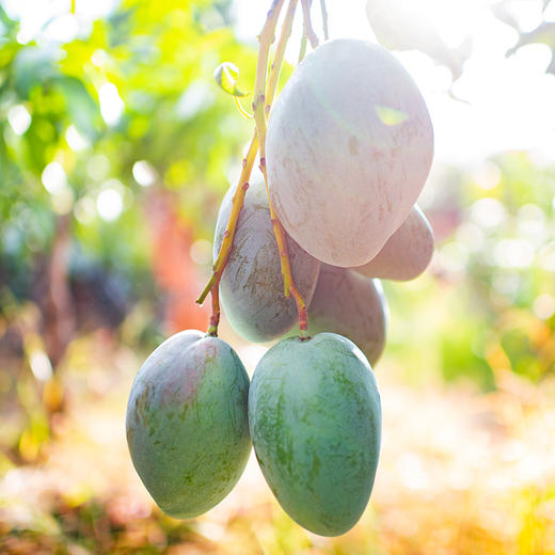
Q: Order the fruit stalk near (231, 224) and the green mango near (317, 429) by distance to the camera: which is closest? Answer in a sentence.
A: Between the green mango near (317, 429) and the fruit stalk near (231, 224), the nearer to the camera turns out to be the green mango.
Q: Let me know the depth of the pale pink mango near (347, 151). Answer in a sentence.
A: From the lens, the pale pink mango near (347, 151) is about 0.451 meters away.
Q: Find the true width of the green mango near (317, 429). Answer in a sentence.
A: Width-wise, the green mango near (317, 429) comes in at 0.071 meters.
